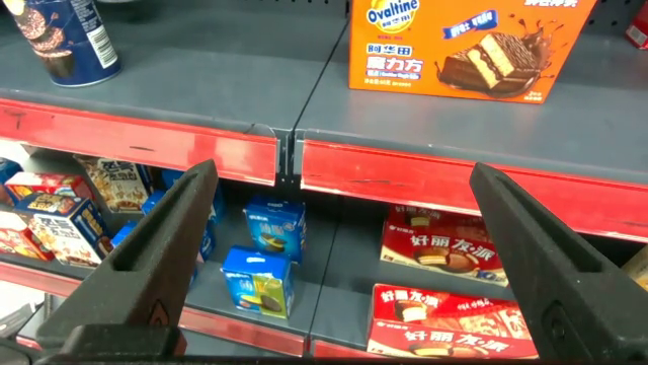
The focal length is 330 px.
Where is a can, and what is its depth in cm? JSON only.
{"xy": [62, 26], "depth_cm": 29.6}
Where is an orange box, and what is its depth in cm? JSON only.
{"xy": [460, 49], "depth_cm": 28.7}
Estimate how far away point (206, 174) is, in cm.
11.3
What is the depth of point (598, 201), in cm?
24.8
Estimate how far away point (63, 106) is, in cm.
30.8
